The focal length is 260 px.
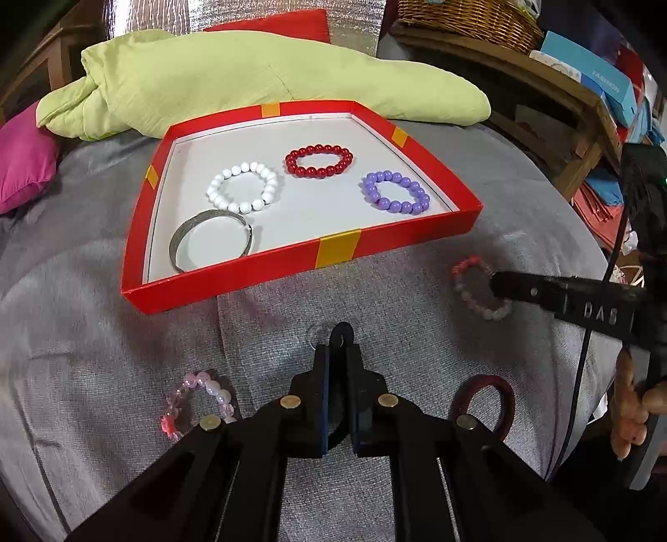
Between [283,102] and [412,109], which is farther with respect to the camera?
[412,109]

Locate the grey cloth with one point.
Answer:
[104,334]

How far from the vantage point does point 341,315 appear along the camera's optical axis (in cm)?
14.6

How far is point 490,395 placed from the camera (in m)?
0.12

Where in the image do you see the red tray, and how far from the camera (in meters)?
[334,254], 0.155 meters

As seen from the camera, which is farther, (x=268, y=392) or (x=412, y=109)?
(x=412, y=109)

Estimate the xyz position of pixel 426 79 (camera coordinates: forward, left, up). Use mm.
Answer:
(318, -164, 365)

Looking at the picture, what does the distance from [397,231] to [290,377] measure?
0.11 meters

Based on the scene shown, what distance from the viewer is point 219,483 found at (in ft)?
0.16

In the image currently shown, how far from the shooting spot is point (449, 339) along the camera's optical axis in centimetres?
14.3

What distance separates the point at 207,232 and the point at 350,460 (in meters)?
0.17

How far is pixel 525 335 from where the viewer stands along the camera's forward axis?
14.9 cm

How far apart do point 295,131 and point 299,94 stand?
0.09m

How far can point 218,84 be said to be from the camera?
0.806 ft

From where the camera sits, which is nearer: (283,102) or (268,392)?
(268,392)

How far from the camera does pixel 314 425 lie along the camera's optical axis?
0.07m

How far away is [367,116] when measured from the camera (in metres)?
0.29

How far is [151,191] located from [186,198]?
1.44 inches

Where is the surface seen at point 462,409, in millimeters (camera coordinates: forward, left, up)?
(118, -72, -69)
